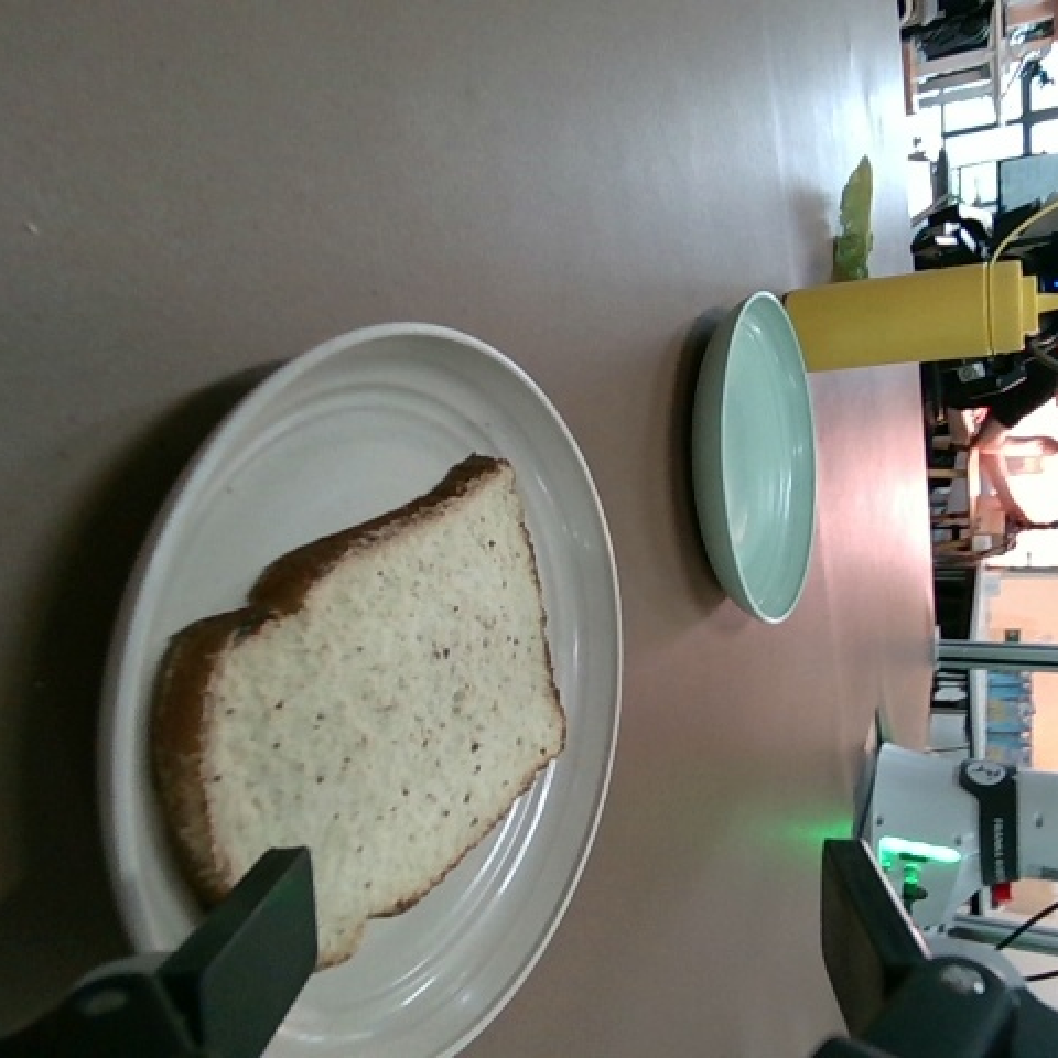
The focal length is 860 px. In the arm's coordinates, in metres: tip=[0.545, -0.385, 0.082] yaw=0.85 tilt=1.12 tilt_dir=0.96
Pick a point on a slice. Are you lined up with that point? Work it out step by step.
Slice: pixel (364, 717)
Going straight down, the gripper lands at: (301, 814)
Error right in the picture ≈ 0.020 m
Error up in the picture ≈ 0.019 m
Picture right, in the arm's axes = (cos(yaw), sin(yaw)) = (cos(0.85), sin(0.85)) = (0.660, 0.751)
Picture up, in the arm's axes = (-sin(yaw), cos(yaw)) = (-0.751, 0.660)
Move = error right * picture right + error up * picture up = 0.020 * (0.660, 0.751) + 0.019 * (-0.751, 0.660) = (-0.001, 0.028) m
Target = tip + move = (0.545, -0.385) + (-0.001, 0.028) = (0.544, -0.357) m
Length of the move = sqrt((-0.001)^2 + 0.028^2) = 0.028 m
Lined up (within 0.02 m)? 0.028 >= 0.02, so no
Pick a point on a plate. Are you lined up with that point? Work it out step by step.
Plate: pixel (750, 446)
Going straight down, the gripper lands at: (301, 814)
Error right in the picture ≈ 0.391 m
Error up in the picture ≈ 0.124 m
Picture right, in the arm's axes = (cos(yaw), sin(yaw)) = (cos(0.85), sin(0.85)) = (0.660, 0.751)
Picture up, in the arm's axes = (-sin(yaw), cos(yaw)) = (-0.751, 0.660)
Move = error right * picture right + error up * picture up = 0.391 * (0.660, 0.751) + 0.124 * (-0.751, 0.660) = (0.165, 0.375) m
Target = tip + move = (0.545, -0.385) + (0.165, 0.375) = (0.710, -0.010) m
Length of the move = sqrt(0.165^2 + 0.375^2) = 0.410 m
Lined up (within 0.02 m)? 0.410 >= 0.02, so no
